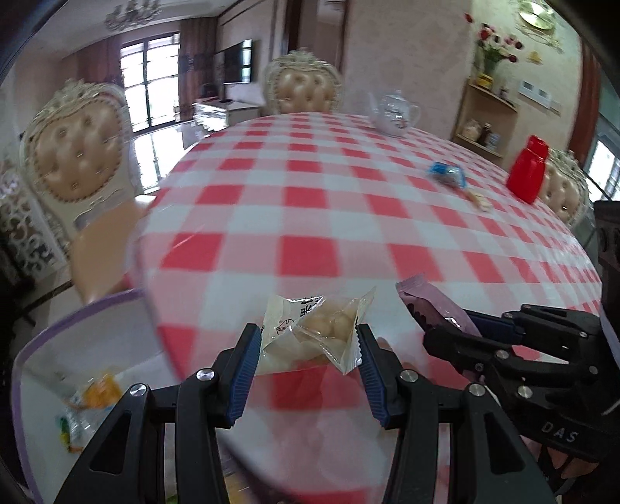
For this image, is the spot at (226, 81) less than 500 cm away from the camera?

Yes

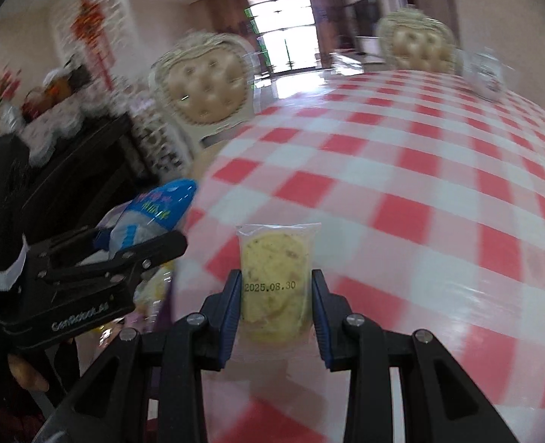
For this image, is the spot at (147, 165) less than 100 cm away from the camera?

No

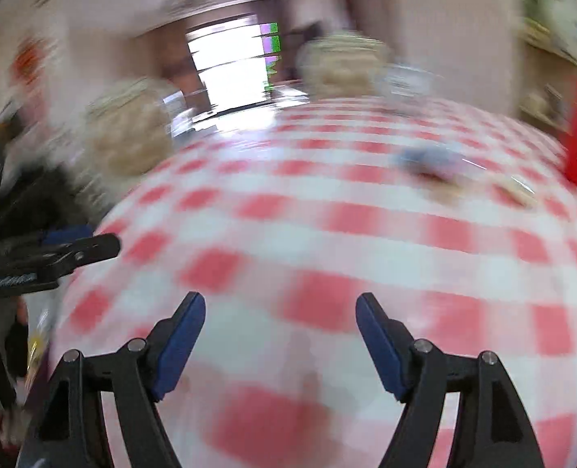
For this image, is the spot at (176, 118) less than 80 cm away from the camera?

No

